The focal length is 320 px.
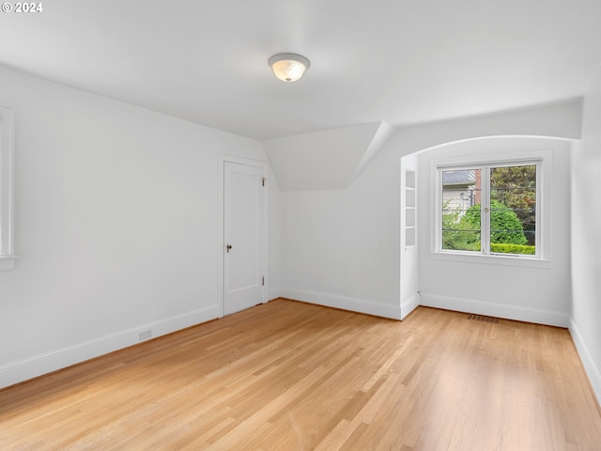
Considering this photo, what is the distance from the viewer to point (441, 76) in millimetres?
2627

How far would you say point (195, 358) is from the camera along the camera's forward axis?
3.10 metres

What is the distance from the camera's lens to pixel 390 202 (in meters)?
4.32

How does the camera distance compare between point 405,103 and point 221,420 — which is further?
point 405,103

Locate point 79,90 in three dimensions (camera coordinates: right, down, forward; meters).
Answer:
(-2.05, -1.25, 2.95)

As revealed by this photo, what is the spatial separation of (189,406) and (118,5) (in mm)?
2586

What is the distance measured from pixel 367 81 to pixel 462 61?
28.6 inches

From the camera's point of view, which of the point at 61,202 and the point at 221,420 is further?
the point at 61,202

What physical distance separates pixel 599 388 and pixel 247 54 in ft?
11.6

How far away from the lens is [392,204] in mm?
4297

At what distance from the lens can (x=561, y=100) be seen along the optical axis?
10.4 ft

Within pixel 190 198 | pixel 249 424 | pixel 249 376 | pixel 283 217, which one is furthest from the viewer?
pixel 283 217

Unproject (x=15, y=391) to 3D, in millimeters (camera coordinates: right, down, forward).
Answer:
(-2225, 1294, 2484)

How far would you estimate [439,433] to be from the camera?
202cm

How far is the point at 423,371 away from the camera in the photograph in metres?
2.85

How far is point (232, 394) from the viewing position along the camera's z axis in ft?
8.11

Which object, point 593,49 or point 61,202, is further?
point 61,202

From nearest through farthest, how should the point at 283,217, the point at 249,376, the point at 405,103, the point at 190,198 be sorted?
the point at 249,376 → the point at 405,103 → the point at 190,198 → the point at 283,217

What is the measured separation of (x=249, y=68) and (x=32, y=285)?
255 centimetres

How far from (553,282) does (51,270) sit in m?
5.49

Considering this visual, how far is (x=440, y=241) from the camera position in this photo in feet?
15.9

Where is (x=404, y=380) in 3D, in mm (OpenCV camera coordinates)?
(877, 1306, 2691)

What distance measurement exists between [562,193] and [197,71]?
4.32 m
